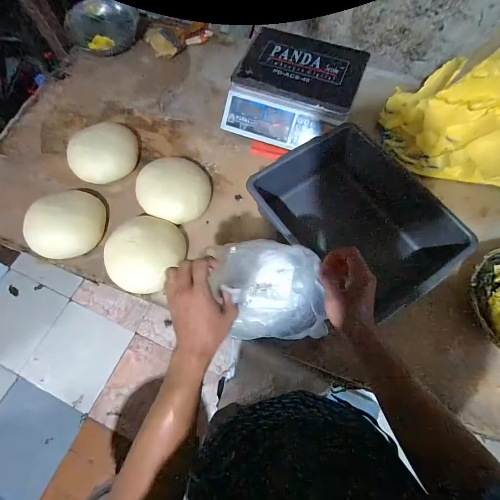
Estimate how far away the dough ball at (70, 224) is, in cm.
67.2
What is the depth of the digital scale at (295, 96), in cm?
78.5
